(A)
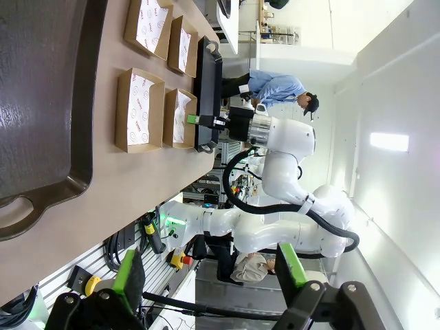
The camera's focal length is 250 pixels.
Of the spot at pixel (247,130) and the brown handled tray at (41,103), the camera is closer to the brown handled tray at (41,103).
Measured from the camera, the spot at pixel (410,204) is 81in away.
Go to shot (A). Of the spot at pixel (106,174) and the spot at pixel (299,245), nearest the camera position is the spot at pixel (106,174).
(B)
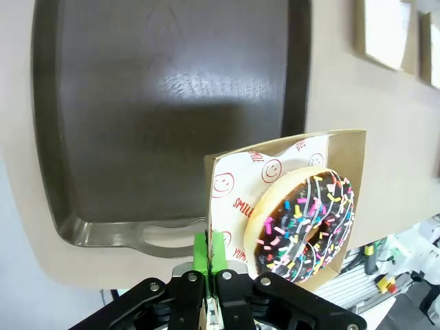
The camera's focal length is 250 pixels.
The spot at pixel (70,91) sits 9in from the camera.
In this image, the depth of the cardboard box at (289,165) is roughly 7in.
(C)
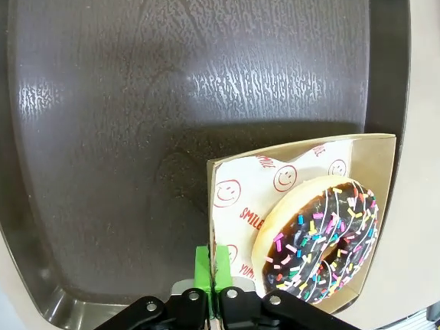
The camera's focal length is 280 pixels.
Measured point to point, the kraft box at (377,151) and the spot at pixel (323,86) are 2in apart.
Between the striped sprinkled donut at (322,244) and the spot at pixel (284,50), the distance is 5in.
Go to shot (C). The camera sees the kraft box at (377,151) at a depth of 7in.
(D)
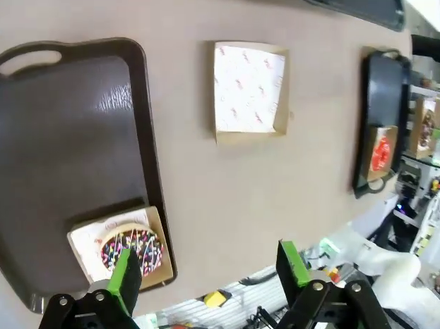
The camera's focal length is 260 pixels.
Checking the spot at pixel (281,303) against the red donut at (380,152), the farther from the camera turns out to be the spot at pixel (281,303).
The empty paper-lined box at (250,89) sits 15in from the camera.
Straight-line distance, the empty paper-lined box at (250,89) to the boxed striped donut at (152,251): 11in.
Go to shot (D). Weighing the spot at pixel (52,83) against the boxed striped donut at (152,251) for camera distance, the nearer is the spot at pixel (52,83).
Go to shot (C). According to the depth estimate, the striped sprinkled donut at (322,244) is 6in from the camera.
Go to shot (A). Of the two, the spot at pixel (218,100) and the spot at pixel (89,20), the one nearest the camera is the spot at pixel (89,20).
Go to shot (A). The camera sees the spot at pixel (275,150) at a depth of 25in.
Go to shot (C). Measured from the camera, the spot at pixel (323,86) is 7in away.
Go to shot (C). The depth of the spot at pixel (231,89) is 7in.
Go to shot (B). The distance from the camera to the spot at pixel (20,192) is 9in.
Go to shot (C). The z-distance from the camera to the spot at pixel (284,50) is 7in.
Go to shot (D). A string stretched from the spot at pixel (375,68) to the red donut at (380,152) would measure 9in.
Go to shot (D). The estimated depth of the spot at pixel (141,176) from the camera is 13in.
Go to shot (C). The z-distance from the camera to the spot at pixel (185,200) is 8in.
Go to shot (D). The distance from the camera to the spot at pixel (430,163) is 64in.
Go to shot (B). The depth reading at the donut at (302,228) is 6in.
